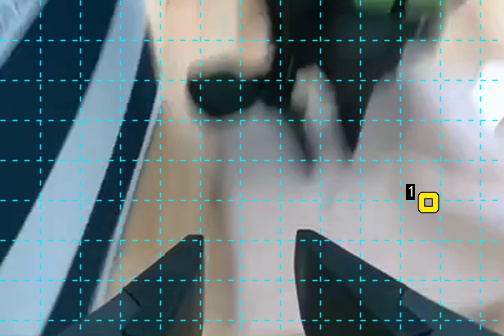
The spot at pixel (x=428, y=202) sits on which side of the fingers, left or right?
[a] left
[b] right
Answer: b
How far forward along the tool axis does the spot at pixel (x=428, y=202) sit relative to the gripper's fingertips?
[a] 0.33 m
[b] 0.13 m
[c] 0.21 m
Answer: c
